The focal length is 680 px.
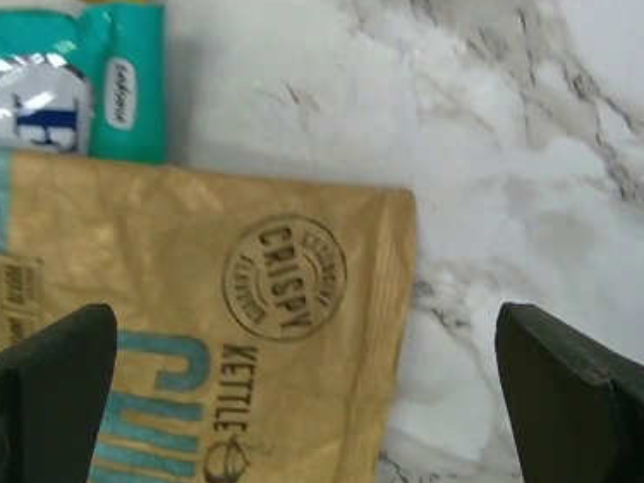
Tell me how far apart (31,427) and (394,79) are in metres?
0.182

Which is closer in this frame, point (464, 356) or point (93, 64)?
point (93, 64)

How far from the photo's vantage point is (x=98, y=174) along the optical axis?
21.9 centimetres

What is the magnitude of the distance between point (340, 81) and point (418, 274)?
0.080 metres

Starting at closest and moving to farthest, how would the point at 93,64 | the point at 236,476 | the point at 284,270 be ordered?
1. the point at 93,64
2. the point at 284,270
3. the point at 236,476

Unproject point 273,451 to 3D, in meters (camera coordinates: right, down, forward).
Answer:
(-0.018, 0.079, 0.258)

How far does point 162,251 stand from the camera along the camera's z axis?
0.228 metres

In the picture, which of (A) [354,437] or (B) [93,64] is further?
(A) [354,437]

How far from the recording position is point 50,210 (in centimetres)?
21.8

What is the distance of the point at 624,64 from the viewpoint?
0.244 meters

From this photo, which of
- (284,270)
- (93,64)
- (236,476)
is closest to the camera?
(93,64)

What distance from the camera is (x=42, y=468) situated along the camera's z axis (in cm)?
11.0

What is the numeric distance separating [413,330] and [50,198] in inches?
5.63

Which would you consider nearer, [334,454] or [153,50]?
[153,50]

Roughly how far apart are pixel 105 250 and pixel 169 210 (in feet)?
0.080

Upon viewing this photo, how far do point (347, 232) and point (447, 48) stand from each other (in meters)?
0.076

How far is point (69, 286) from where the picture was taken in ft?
0.742

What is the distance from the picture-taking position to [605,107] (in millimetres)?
248

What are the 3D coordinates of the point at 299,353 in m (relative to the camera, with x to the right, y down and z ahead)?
(-0.008, 0.040, 0.247)

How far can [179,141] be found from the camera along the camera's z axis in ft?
0.842

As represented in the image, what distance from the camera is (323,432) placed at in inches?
10.19

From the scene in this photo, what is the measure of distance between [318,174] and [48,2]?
0.117 m

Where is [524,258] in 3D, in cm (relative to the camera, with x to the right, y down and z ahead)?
(7.9, 0.7, 26.2)
